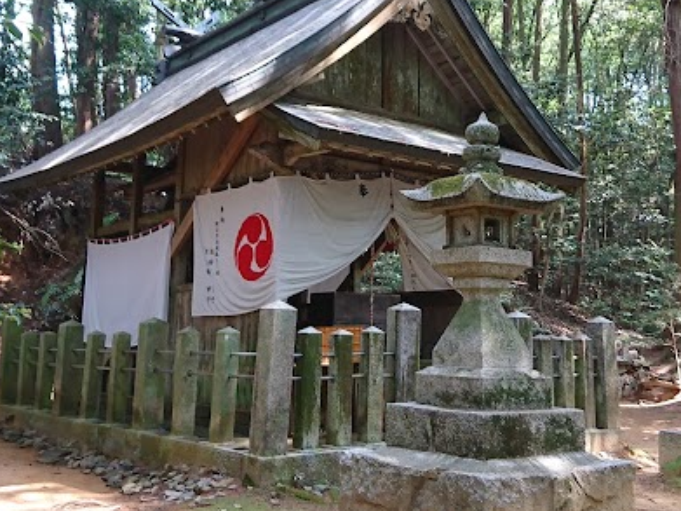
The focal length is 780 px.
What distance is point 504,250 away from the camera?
13.9 ft

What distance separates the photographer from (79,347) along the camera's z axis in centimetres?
856

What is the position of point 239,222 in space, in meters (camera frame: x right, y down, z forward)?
(-1.03, -0.35, 8.05)

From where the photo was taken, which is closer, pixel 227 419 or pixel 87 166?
pixel 227 419

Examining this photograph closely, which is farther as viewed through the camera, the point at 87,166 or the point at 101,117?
the point at 101,117

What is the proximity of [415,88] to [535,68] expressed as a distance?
10.9 m

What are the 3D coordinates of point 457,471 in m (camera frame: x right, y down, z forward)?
(0.55, 1.00, 3.69)

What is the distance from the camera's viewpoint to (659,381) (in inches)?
509

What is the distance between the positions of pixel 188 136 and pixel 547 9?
20652 millimetres

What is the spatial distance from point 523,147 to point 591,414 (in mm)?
3712

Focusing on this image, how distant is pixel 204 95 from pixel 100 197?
484cm

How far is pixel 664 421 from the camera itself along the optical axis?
10.8 meters

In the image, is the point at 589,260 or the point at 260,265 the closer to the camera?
the point at 260,265

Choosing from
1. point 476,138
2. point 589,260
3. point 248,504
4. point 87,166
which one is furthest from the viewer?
point 589,260

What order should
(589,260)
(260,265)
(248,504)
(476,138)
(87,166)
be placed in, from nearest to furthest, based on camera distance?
(476,138) < (248,504) < (260,265) < (87,166) < (589,260)

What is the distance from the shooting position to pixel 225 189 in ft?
27.6

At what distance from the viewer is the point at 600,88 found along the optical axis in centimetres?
2322

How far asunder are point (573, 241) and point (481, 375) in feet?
52.1

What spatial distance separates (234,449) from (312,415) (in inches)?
26.4

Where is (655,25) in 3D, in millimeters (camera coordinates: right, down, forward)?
(7630, -5557, 18185)

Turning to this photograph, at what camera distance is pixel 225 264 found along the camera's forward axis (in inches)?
323

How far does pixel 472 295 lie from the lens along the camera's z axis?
4.31 m

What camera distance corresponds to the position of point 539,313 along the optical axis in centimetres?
1734
